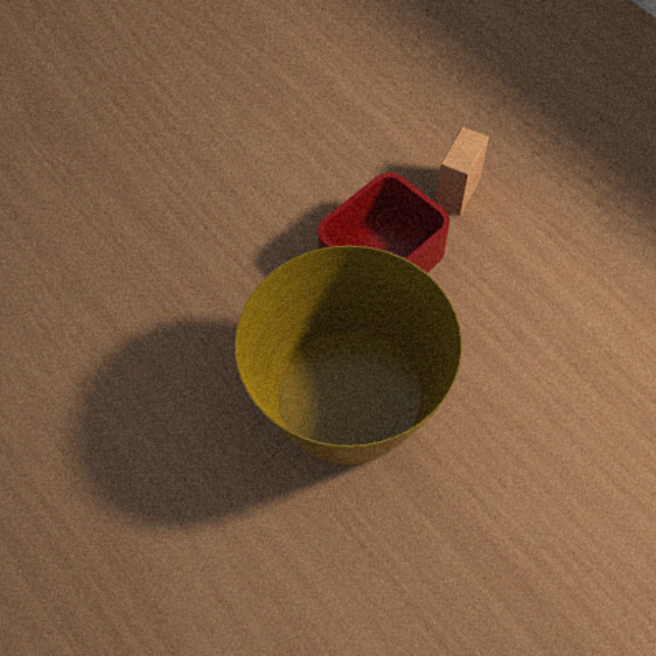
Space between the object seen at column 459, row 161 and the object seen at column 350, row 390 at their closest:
6 inches
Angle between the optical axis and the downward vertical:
29°
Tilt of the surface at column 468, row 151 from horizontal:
0°
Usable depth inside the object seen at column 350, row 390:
4 inches
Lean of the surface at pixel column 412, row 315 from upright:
14°
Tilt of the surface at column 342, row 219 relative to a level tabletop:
89°
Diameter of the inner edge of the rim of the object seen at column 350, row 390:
7 inches
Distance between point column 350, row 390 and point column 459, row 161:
10 inches
